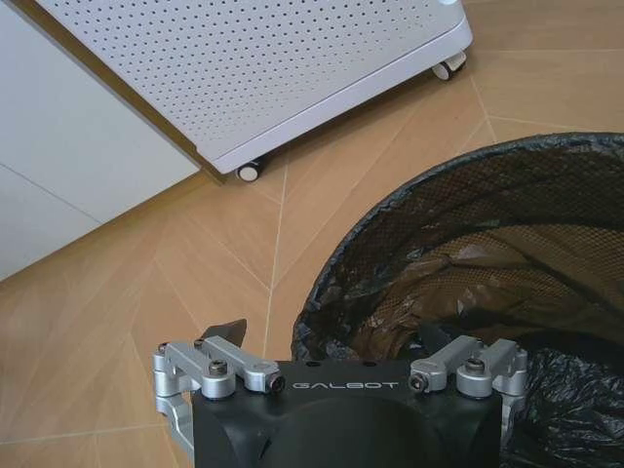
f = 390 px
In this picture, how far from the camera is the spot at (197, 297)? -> Depth: 76.8 centimetres.
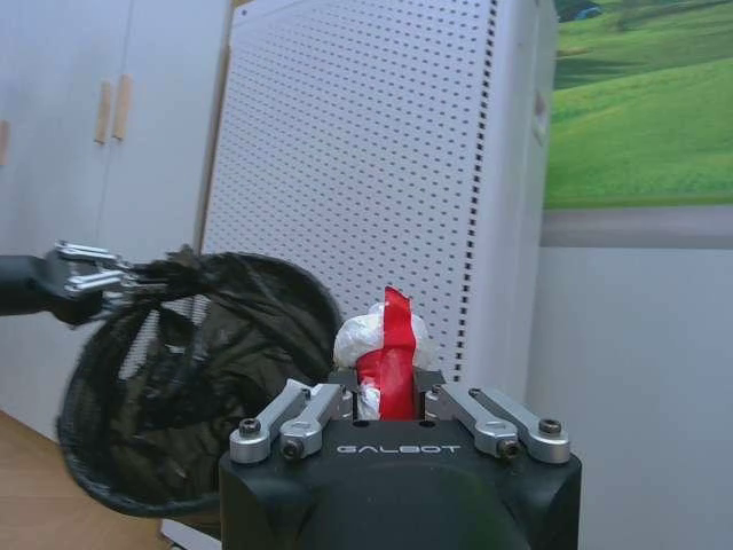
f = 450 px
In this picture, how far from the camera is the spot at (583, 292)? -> Depth: 94.1 centimetres.
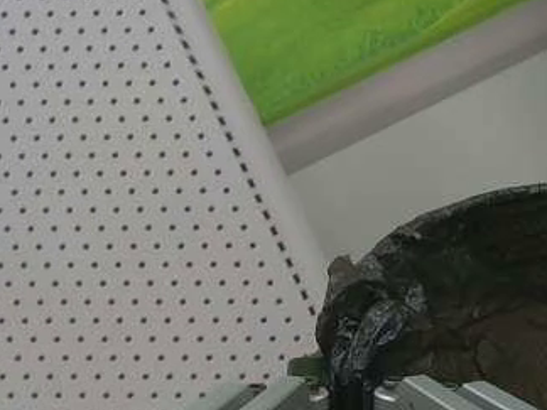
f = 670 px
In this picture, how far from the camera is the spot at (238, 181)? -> Depth: 52.2 centimetres.
